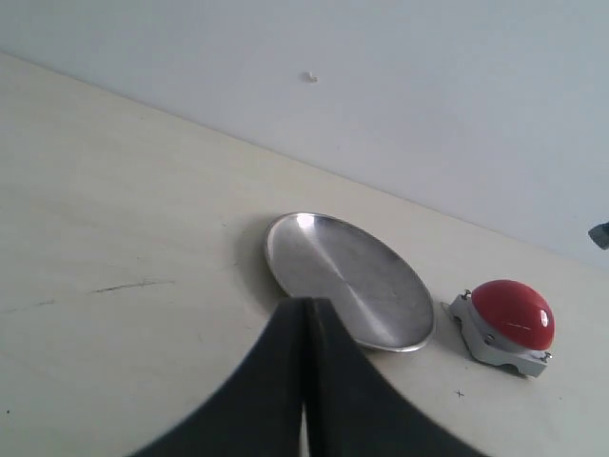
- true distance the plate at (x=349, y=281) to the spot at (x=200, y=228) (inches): 7
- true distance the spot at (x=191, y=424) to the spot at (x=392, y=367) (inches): 15
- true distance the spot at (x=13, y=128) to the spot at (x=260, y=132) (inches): 12
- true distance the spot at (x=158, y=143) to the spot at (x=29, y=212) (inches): 8
